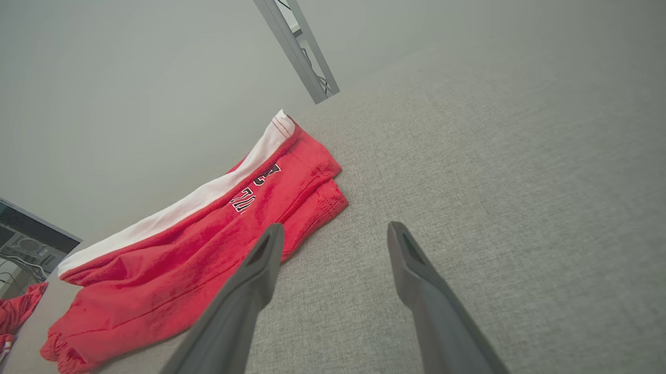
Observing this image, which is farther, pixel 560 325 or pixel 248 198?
pixel 248 198

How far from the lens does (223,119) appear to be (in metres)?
0.626

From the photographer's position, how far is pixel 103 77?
0.534 m

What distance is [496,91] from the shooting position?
19.5cm

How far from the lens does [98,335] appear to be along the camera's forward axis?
181 mm

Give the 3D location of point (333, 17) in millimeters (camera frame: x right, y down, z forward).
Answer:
(2, -385, 509)

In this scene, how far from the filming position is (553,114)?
0.158 m

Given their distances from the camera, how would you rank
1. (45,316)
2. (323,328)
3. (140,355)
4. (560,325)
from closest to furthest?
1. (560,325)
2. (323,328)
3. (140,355)
4. (45,316)

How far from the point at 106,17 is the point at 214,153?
13.03 inches

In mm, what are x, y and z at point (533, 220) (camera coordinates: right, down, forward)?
(100, 6, 126)

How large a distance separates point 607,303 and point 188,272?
230 mm

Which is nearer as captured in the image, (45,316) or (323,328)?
(323,328)

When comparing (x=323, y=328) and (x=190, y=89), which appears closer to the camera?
(x=323, y=328)

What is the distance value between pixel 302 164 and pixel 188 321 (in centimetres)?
14.8

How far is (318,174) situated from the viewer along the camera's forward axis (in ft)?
0.679

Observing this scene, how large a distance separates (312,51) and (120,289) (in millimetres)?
554

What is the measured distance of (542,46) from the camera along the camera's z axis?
206 millimetres

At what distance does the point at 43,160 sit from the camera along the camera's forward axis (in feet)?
2.110

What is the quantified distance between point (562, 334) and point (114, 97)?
31.73 inches

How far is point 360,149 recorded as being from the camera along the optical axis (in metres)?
0.225

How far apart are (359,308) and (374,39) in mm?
582

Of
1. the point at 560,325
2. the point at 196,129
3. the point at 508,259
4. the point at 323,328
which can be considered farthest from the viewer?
the point at 196,129

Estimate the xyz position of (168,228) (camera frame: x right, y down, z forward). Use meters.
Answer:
(-0.157, 0.020, 0.244)
